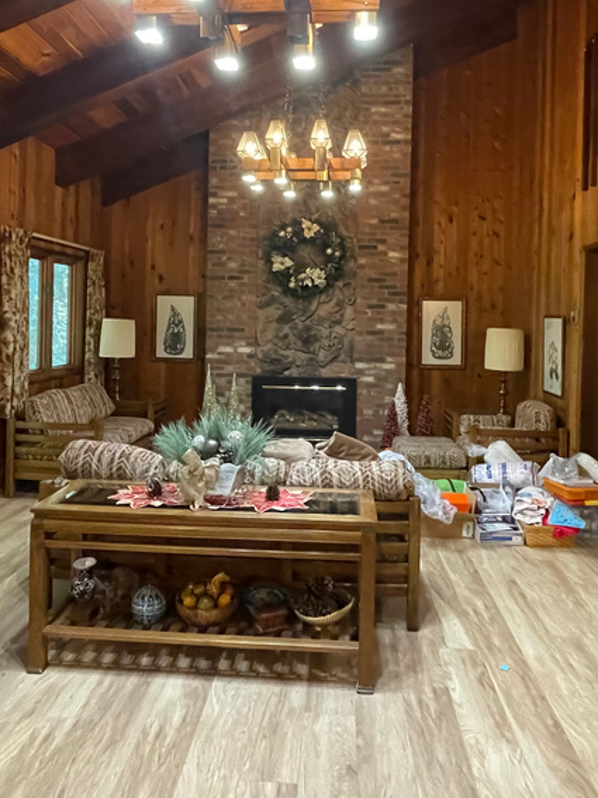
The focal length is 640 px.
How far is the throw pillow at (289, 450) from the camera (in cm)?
331.6
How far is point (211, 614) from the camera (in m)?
2.688
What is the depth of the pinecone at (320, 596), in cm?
275.6
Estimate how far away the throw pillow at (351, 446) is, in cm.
355.3
